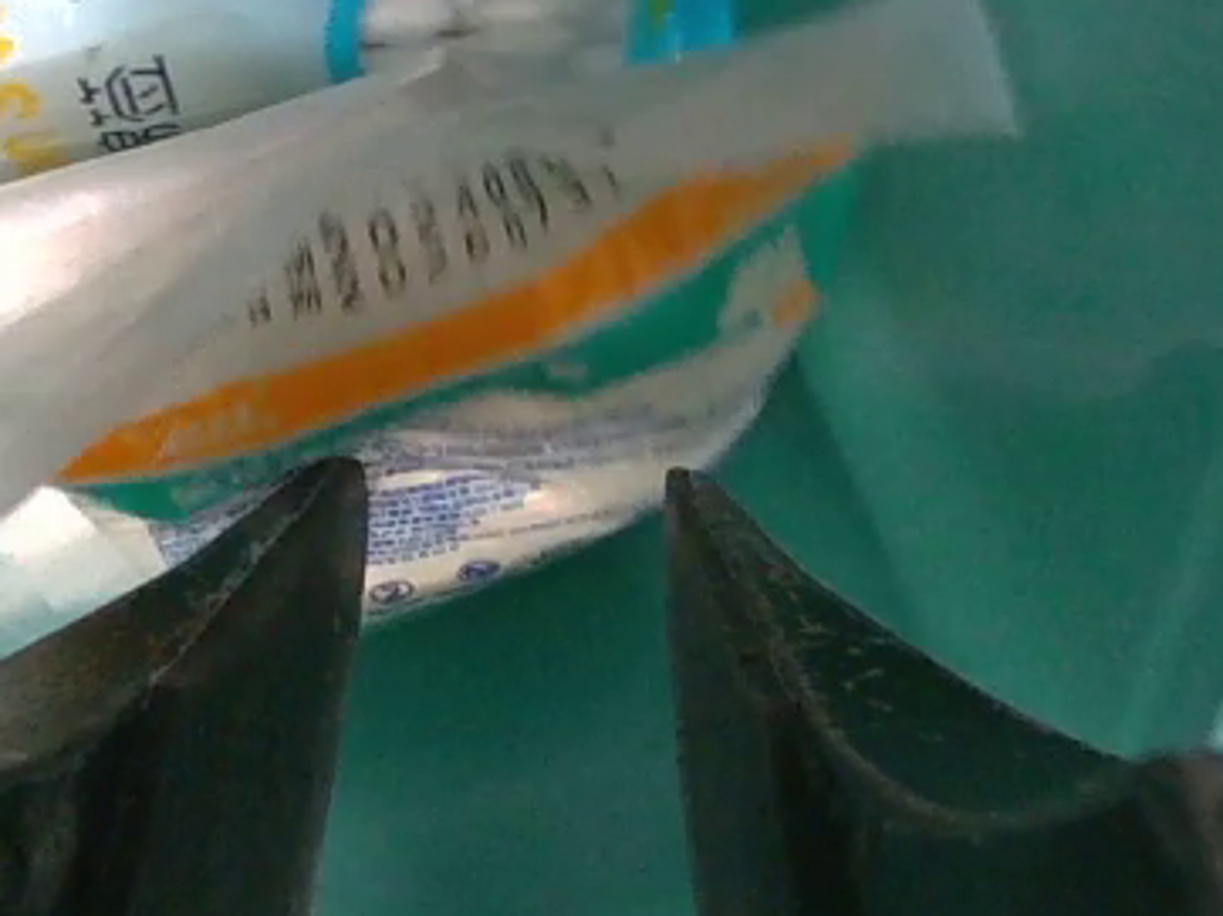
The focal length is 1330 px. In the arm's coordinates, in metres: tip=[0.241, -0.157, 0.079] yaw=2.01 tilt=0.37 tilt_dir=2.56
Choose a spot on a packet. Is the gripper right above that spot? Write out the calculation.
Packet: at (505, 278)
Spot straight below the gripper: (561, 468)
Offset right in the image ~ -0.007 m
Offset up in the image ~ 0.032 m
Image right, in the arm's axes = (cos(yaw), sin(yaw)) = (cos(2.01), sin(2.01)) = (-0.425, 0.905)
Image up, in the arm's axes = (-sin(yaw), cos(yaw)) = (-0.905, -0.425)
Move = offset right * image right + offset up * image up = -0.007 * (-0.425, 0.905) + 0.032 * (-0.905, -0.425) = (-0.026, -0.020) m
Goal = tip + move = (0.241, -0.157) + (-0.026, -0.020) = (0.215, -0.177) m
Distance to move = sqrt((-0.026)**2 + (-0.020)**2) = 0.033 m
Lined up (within 0.02 m)? 0.033 >= 0.02, so no
